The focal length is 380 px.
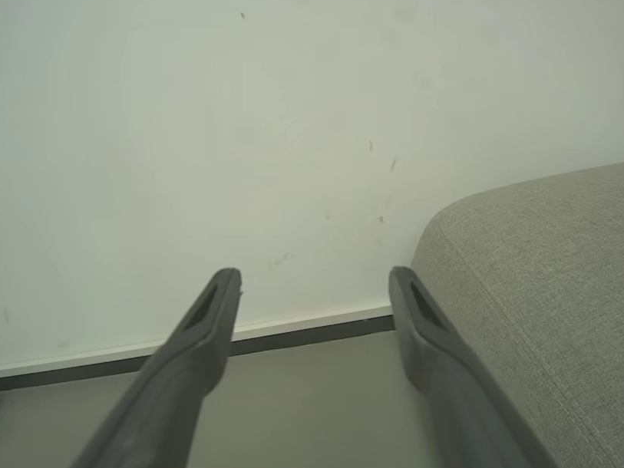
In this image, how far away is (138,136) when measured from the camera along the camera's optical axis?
1.931 ft

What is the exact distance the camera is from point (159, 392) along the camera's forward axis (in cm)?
6.8

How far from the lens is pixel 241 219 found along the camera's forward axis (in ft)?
2.123

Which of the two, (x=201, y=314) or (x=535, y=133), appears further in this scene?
(x=535, y=133)

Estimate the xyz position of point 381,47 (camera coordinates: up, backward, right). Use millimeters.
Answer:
(260, -534, 98)

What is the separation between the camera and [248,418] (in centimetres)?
63.8

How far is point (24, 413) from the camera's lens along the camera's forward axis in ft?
2.459

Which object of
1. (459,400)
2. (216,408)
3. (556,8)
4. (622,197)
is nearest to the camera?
(459,400)

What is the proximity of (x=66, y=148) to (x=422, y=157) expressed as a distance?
56.0 centimetres

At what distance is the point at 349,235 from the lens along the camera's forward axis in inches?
25.95

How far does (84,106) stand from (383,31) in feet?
1.463

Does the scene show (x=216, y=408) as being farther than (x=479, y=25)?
Yes

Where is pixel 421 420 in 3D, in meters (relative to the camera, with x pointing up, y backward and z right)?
(-0.297, -0.559, 0.176)

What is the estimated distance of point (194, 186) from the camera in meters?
0.623

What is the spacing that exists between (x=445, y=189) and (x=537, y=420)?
1.443 feet

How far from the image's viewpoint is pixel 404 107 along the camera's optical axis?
567 mm

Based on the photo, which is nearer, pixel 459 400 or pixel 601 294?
pixel 459 400

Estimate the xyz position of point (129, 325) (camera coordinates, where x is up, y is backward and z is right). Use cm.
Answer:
(-18.5, -74.7, -36.9)

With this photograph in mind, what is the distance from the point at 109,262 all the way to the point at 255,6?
490 mm

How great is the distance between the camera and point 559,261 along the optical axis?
30.8cm

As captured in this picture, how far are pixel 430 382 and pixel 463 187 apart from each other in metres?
0.602

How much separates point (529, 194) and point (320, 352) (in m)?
0.487

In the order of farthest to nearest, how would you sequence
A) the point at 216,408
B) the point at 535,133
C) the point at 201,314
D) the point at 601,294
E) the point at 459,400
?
the point at 216,408
the point at 535,133
the point at 601,294
the point at 201,314
the point at 459,400
